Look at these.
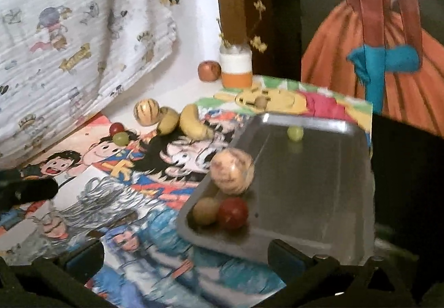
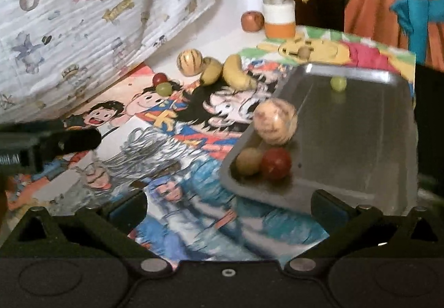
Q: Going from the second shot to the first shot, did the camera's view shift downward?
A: no
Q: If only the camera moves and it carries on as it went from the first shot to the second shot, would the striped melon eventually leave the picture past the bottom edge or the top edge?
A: the top edge
